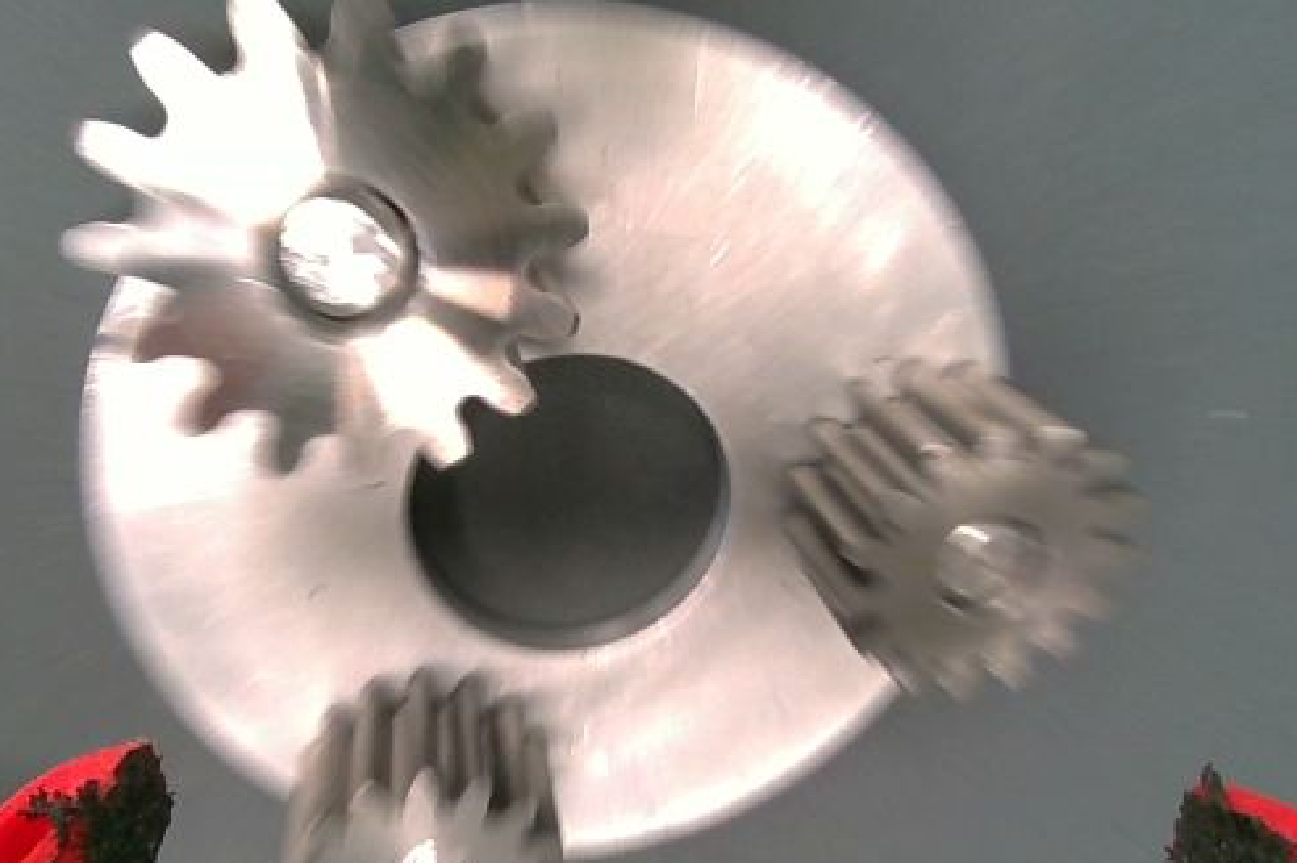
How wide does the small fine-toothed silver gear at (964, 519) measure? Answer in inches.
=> 1.7 in
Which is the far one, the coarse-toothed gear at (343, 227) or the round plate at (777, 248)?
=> The round plate
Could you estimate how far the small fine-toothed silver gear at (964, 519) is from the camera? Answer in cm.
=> 13.2 cm
